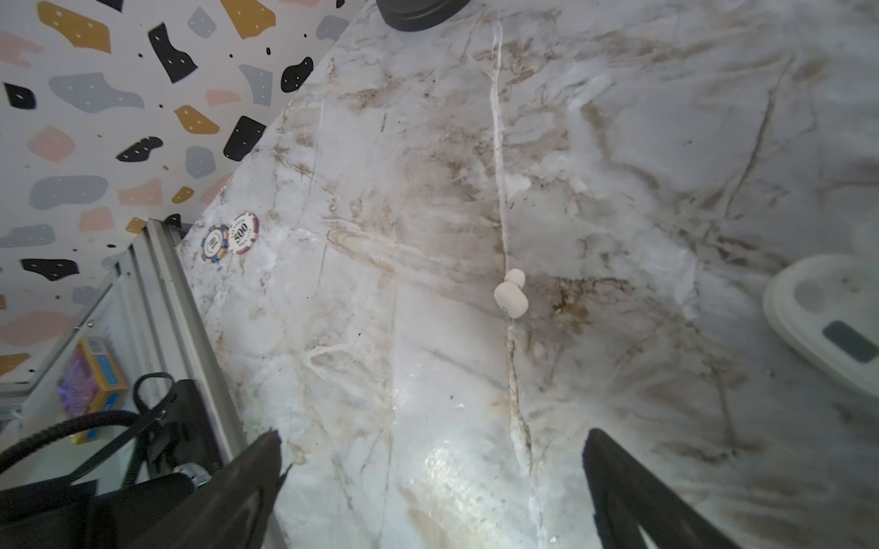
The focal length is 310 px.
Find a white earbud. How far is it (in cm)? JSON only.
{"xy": [511, 298], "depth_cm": 18.1}
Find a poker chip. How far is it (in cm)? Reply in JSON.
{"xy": [245, 225], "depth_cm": 30.6}
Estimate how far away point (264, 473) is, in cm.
8.7
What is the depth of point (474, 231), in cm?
21.1
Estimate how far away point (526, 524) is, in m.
0.16
